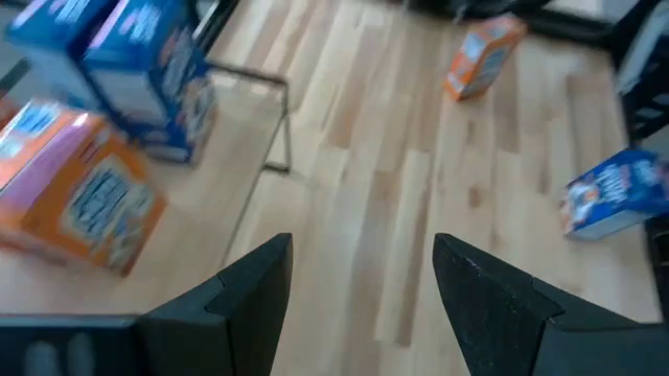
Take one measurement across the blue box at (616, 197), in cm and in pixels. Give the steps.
Physical span ≈ 8.3 cm
Endpoints: (603, 162), (627, 226)
Span in the image = √((627 − 603)² + (226 − 162)²) = 68 px
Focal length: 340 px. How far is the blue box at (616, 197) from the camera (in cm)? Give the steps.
Depth = focal length × physical span / span in the image = 340 × 8.3 / 68 = 41.5 cm
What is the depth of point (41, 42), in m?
0.210
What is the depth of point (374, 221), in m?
0.465
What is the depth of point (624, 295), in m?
0.448
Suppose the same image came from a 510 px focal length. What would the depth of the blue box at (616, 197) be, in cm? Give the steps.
Depth = focal length × physical span / span in the image = 510 × 8.3 / 68 = 62.2 cm
